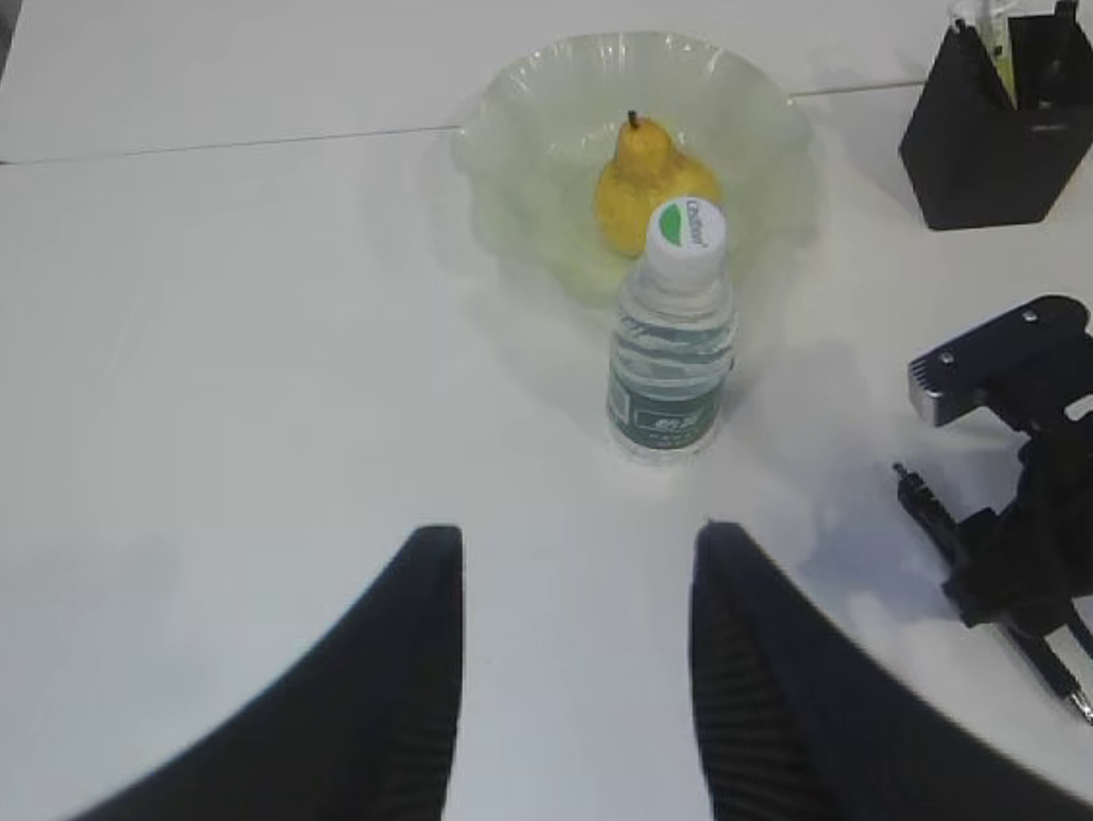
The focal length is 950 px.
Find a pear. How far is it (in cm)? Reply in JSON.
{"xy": [639, 181], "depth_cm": 53.8}
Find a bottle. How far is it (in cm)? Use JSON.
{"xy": [672, 345], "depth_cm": 41.5}
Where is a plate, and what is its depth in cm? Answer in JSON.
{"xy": [519, 122], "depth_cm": 60.8}
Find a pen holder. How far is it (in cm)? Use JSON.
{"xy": [1003, 142], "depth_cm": 53.0}
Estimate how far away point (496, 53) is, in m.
0.692
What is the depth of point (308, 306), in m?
0.576
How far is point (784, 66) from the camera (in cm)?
67.9
